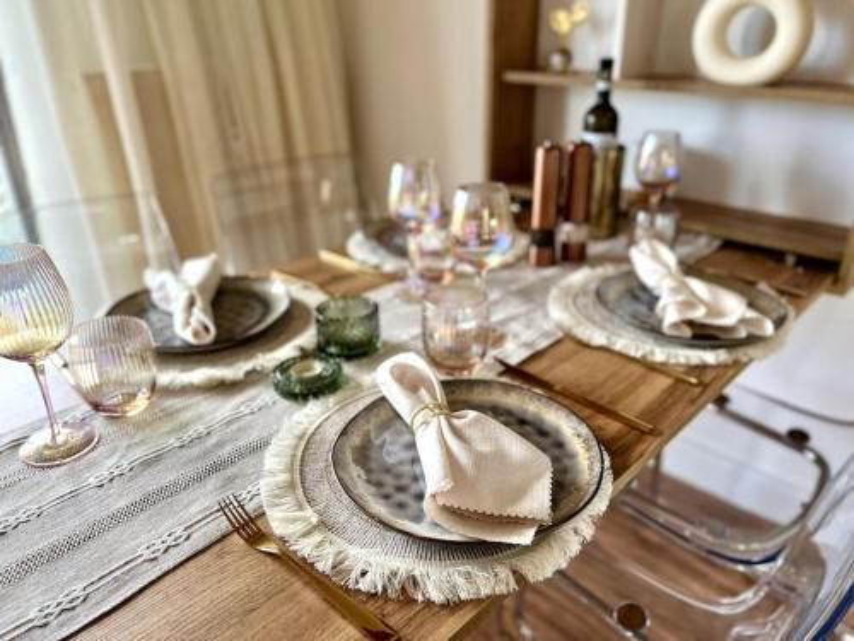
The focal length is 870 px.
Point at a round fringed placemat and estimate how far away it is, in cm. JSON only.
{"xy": [385, 547], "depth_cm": 74.0}
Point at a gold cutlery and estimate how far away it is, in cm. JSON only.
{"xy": [579, 399], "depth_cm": 94.6}
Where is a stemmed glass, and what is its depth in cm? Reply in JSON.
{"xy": [414, 202], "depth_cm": 132.9}
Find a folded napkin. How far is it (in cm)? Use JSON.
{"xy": [468, 460], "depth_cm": 77.7}
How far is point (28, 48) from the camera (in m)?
1.529
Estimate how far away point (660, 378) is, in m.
0.989
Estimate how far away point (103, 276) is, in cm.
161.2
